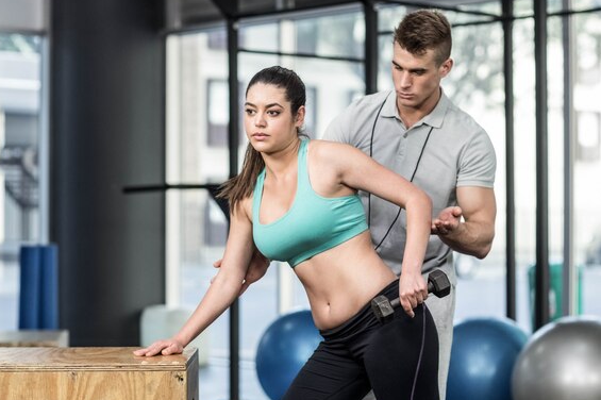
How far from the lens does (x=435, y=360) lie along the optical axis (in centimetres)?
375

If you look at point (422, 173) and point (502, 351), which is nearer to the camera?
point (422, 173)

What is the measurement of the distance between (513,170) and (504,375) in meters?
1.19

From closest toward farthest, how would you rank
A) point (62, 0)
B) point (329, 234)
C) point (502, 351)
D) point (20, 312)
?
1. point (329, 234)
2. point (502, 351)
3. point (20, 312)
4. point (62, 0)

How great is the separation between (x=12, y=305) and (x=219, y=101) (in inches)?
85.7

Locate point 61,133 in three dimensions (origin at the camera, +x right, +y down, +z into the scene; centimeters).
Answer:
(-162, -45, 1129)

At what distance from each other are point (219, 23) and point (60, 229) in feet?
6.31

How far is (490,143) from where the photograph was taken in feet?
14.1

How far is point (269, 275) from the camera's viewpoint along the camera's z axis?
1234 centimetres

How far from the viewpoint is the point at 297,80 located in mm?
3899

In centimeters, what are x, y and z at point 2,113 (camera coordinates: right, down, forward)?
(-213, -62, 1196)

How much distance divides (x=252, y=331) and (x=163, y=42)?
2.24 metres

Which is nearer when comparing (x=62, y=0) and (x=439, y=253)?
(x=439, y=253)

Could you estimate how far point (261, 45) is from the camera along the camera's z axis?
12167 mm

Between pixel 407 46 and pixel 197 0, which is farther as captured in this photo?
pixel 197 0

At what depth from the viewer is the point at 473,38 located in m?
10.6

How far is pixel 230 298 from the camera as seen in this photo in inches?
164

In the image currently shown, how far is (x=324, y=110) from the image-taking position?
11784 mm

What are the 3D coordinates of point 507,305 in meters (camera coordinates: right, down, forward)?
(1.04, 0.53, 8.34)

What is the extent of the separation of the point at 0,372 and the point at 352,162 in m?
0.96

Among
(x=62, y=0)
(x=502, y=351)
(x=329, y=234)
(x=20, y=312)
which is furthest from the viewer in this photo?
(x=62, y=0)

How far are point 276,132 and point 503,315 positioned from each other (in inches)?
287

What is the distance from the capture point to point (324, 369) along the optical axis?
388cm
